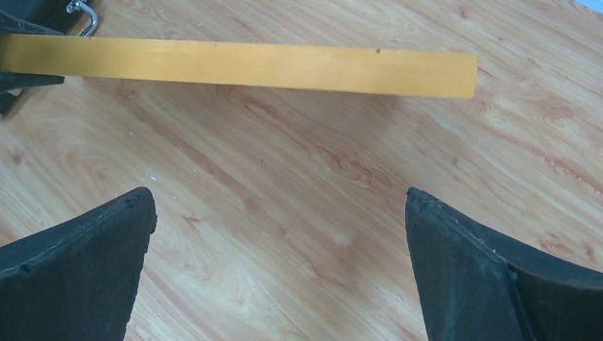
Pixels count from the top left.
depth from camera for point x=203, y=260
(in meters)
0.479m
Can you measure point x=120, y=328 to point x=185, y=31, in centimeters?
50.4cm
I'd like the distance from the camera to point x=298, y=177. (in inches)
19.3in
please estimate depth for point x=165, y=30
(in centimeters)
55.8cm
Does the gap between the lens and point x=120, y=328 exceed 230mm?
no
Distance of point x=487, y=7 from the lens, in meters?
0.514m
